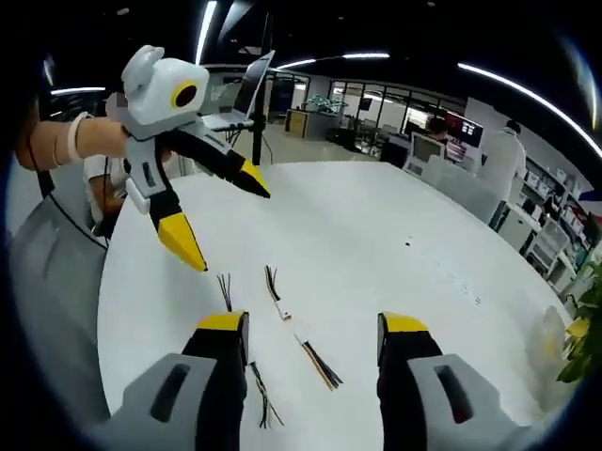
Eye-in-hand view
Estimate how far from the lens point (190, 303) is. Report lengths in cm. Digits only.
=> 21.2
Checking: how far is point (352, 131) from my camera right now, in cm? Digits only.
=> 465.6
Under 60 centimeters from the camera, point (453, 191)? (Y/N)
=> N
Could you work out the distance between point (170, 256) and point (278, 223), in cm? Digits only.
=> 21.3
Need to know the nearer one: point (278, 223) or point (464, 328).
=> point (464, 328)
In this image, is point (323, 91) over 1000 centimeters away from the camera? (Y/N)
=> N
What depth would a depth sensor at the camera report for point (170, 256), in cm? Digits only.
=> 26.2
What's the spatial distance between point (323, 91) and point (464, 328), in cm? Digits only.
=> 704.1
